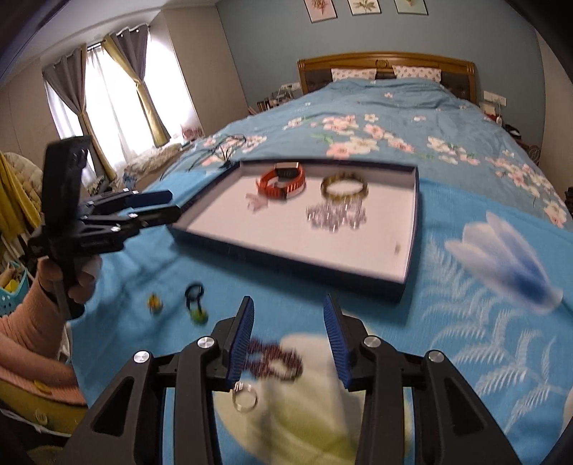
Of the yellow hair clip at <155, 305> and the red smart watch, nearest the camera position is the yellow hair clip.
